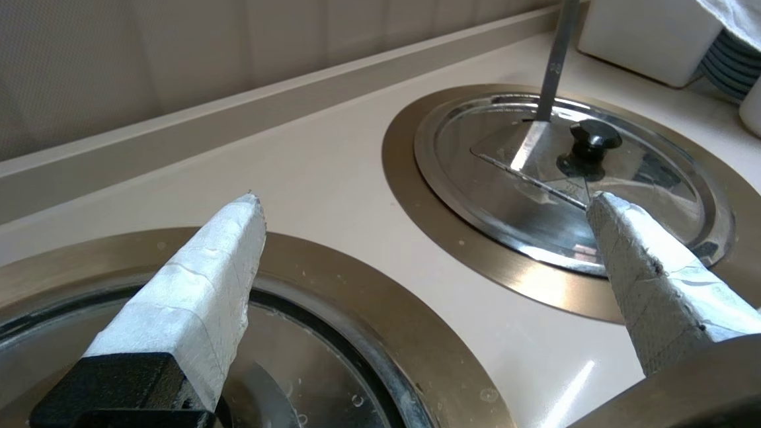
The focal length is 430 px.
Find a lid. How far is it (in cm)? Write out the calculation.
Location: (514, 171)
Opposite edges: (415, 138), (733, 232)
Size in pixels = sqrt((733 - 415)^2 + (232 - 138)^2) = 332 px
Real size ≈ 24.3 cm
Depth = focal length * real size / size in pixels = 430 * 24.3 / 332 = 31.5 cm
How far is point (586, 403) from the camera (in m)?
0.200
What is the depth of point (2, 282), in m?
0.209
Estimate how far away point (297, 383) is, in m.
0.193
